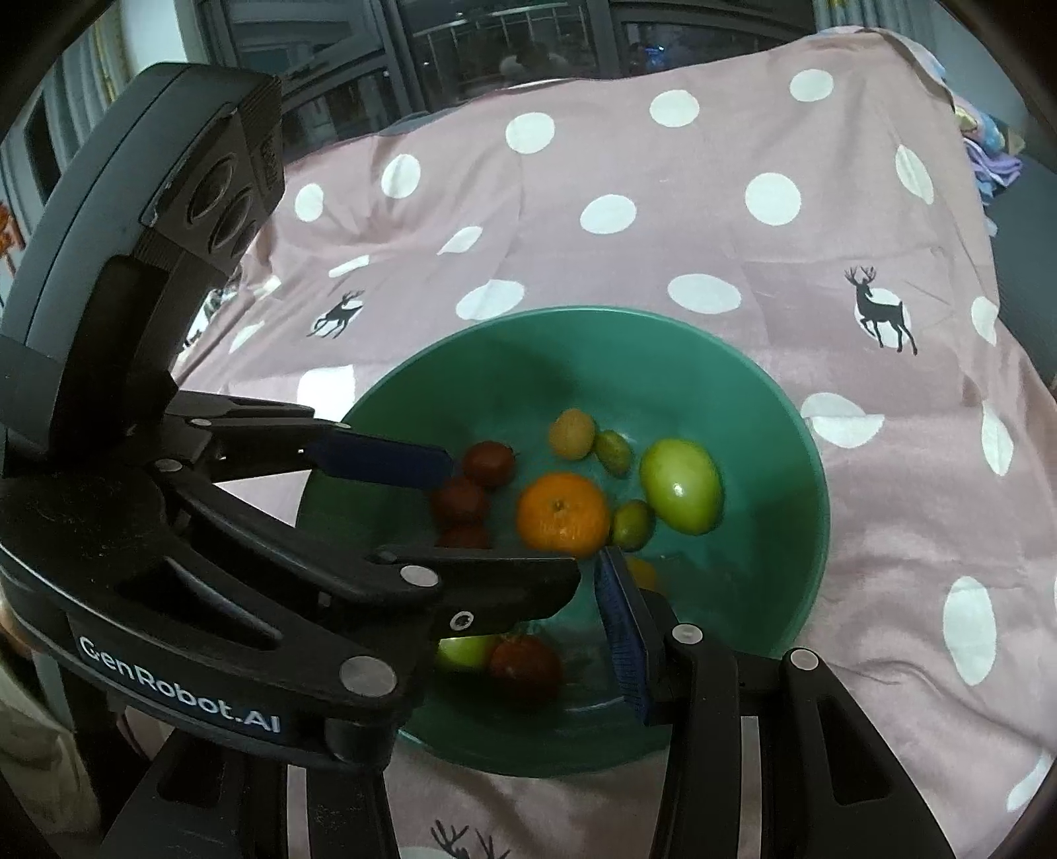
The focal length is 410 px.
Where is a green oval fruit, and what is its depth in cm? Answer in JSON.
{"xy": [677, 472], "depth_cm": 18.1}
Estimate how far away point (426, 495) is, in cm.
22.4
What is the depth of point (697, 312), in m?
0.305
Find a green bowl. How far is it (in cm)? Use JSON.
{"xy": [651, 377], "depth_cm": 20.5}
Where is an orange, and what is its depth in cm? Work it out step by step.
Pixel: (563, 514)
Edges: (518, 505), (610, 521)
Size in the image = √((610 - 518)² + (521 - 505)²) = 93 px
True size ≈ 4.3 cm
Depth = focal length × true size / size in the image = 410 × 4.3 / 93 = 19.0 cm
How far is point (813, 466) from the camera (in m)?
0.116
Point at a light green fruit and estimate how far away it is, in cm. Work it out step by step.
Pixel: (611, 445)
Edges: (600, 433), (628, 471)
Size in the image = √((628 - 600)² + (471 - 433)²) = 47 px
True size ≈ 2.6 cm
Depth = focal length × true size / size in the image = 410 × 2.6 / 47 = 22.7 cm
